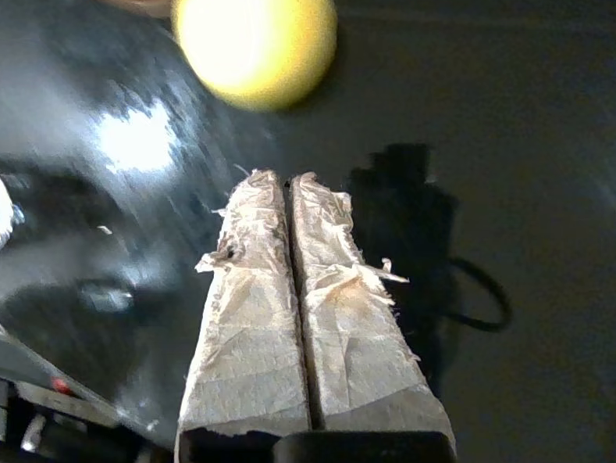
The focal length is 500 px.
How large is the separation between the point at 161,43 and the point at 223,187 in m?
0.09

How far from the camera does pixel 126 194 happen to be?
27.9cm

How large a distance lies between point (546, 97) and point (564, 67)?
0.01 meters

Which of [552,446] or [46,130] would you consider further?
[46,130]

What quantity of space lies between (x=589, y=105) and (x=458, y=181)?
0.06 m

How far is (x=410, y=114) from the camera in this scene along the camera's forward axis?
249mm

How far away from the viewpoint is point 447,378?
25.6 cm

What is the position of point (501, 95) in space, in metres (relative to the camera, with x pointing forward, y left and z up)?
(0.242, -0.087, 0.062)

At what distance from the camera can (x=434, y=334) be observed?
0.838 feet

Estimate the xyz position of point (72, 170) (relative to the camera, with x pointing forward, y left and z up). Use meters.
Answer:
(0.284, 0.142, 0.037)

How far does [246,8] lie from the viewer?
19.7 centimetres

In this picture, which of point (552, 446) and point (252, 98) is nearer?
point (252, 98)

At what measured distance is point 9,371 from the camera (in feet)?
1.87

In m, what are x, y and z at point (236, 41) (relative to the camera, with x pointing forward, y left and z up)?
(0.202, 0.030, 0.078)

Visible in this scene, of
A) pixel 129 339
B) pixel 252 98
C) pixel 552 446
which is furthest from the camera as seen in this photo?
pixel 129 339

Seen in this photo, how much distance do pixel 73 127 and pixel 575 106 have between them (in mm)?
261

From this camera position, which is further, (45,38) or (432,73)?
(45,38)

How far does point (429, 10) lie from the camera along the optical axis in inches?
9.59

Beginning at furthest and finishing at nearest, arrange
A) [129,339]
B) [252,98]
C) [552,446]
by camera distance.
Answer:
[129,339]
[552,446]
[252,98]

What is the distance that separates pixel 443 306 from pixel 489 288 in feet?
0.07

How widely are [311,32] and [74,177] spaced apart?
16.8 cm

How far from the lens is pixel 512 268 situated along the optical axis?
0.25 meters

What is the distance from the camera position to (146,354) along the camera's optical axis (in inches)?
11.16
